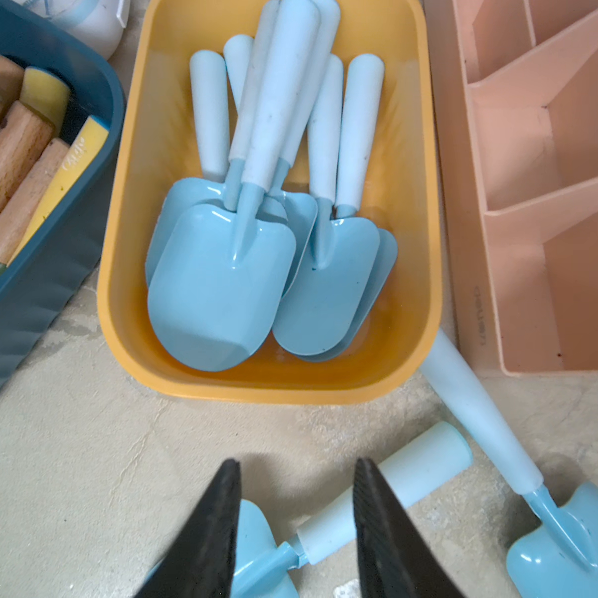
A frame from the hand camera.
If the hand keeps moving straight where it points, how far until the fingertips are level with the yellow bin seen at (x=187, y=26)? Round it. 22 centimetres ahead.
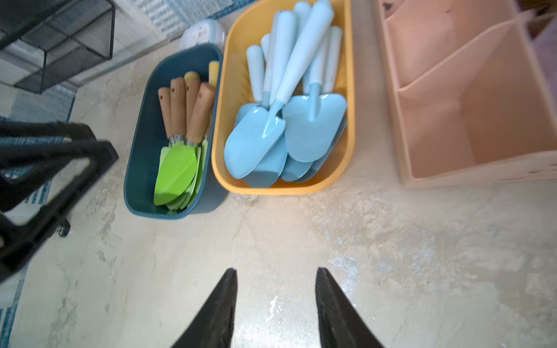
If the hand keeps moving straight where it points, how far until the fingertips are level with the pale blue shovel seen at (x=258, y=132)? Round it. 19 centimetres ahead.
